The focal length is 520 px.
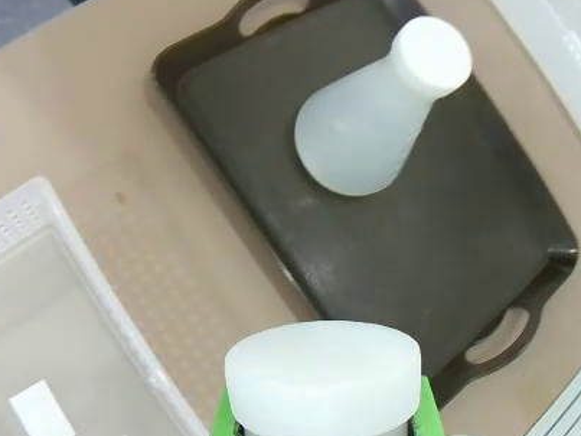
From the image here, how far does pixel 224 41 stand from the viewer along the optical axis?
0.456 metres

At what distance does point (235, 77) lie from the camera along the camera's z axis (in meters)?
0.461

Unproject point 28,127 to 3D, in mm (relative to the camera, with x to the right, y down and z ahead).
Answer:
(-224, -81, 405)

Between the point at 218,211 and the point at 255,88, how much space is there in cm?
11.9

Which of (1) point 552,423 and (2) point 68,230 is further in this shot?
(1) point 552,423

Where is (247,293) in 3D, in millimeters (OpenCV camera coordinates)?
(-36, 62, 424)

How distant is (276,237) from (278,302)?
54mm

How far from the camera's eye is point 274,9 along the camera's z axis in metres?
0.485

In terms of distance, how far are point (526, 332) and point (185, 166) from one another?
347mm

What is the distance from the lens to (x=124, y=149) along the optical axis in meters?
0.424

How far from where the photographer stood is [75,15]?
439mm

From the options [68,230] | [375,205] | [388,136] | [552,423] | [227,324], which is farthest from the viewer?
[552,423]

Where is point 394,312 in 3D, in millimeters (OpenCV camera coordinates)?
(92, 83, 451)

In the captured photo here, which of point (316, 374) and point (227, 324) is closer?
point (316, 374)

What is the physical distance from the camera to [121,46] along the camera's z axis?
44.3cm

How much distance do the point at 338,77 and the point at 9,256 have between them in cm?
33.4

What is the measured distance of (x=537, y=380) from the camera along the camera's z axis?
0.485 m

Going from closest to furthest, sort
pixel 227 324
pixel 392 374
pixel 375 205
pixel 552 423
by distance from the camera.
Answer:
pixel 392 374
pixel 227 324
pixel 375 205
pixel 552 423

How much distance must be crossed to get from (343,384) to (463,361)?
0.380 meters

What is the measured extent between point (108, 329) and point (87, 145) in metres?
0.155

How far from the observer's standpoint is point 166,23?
460 millimetres

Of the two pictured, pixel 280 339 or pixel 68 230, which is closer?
pixel 280 339

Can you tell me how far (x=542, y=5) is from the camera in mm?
513
